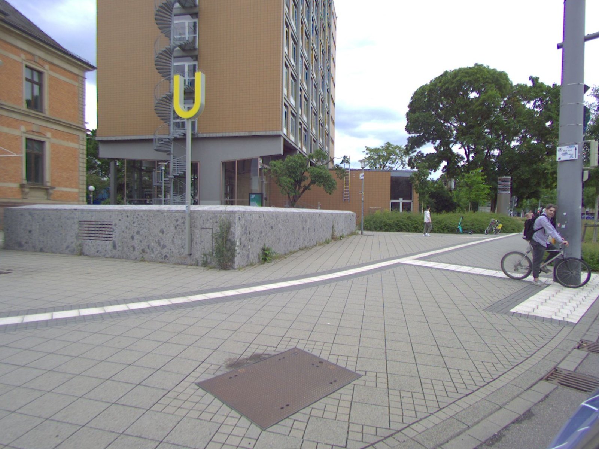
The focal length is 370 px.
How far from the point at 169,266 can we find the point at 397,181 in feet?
114

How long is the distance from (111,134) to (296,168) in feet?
59.7

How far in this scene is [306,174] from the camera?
3481 cm

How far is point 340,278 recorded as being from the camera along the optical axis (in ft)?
25.7

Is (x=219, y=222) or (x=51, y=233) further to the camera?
(x=51, y=233)

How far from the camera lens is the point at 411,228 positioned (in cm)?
2653

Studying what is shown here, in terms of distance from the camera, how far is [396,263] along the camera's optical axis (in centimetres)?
1005

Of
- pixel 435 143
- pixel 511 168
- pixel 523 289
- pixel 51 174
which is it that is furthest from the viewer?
pixel 435 143

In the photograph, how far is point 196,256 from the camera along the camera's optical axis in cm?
887

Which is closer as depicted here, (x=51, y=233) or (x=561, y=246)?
(x=561, y=246)

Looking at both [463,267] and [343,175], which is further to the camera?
[343,175]

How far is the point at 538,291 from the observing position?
24.4 ft

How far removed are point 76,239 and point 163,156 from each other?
25.0m

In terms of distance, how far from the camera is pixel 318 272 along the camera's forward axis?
8414 mm

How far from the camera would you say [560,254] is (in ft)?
26.6

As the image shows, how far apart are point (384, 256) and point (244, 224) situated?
4.75 metres

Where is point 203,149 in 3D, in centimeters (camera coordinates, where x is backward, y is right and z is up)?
(-3279, -854, 641)

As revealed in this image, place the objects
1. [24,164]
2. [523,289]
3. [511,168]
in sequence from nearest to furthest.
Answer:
[523,289] < [24,164] < [511,168]

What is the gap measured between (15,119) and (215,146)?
48.2 feet

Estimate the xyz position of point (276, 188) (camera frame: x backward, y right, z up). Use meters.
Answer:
(-35.14, -2.17, 3.25)

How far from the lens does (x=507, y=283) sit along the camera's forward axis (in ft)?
26.5

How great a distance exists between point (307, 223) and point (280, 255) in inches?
115

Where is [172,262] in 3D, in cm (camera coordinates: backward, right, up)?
(-906, -310, -90)
